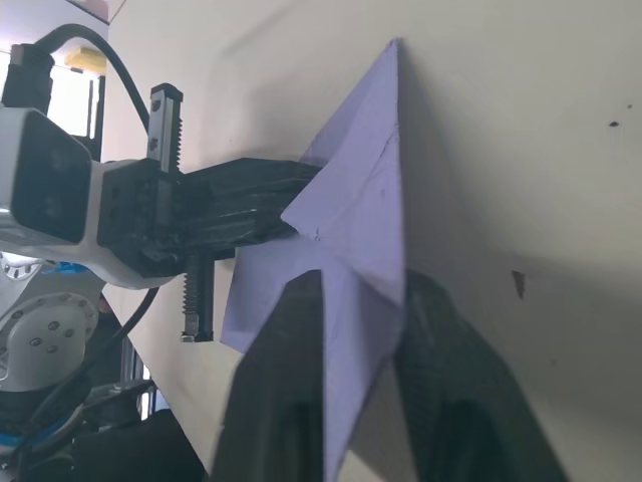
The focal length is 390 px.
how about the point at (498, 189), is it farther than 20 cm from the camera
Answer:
no
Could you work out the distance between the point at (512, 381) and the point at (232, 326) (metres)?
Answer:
Around 0.170 m, point to point.
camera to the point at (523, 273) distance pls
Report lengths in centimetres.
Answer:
Approximately 9.3 cm.
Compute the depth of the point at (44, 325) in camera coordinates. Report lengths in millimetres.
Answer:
242 mm, roughly.
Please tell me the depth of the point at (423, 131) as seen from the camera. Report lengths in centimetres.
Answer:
Its depth is about 11.5 cm.
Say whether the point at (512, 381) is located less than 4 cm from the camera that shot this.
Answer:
no
